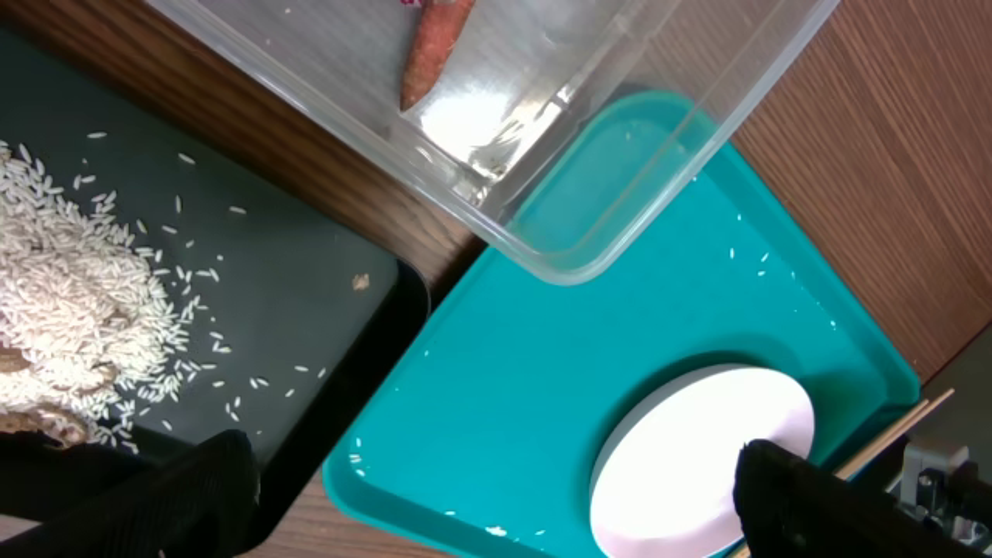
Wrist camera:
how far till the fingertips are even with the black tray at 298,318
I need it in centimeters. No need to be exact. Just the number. 15
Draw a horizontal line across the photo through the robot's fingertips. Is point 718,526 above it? no
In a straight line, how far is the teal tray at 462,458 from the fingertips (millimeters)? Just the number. 242
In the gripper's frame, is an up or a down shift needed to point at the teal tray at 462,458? down
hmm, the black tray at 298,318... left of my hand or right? left
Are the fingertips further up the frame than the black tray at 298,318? no
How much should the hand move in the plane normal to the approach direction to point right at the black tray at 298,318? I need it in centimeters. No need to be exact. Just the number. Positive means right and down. -10, 6
